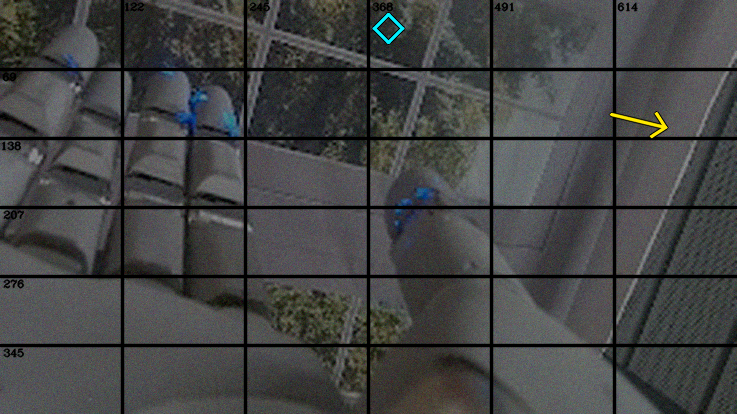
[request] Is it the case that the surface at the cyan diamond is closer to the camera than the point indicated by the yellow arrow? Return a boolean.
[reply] true
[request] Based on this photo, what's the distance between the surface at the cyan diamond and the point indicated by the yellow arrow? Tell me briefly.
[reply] Just about 0.381 m.
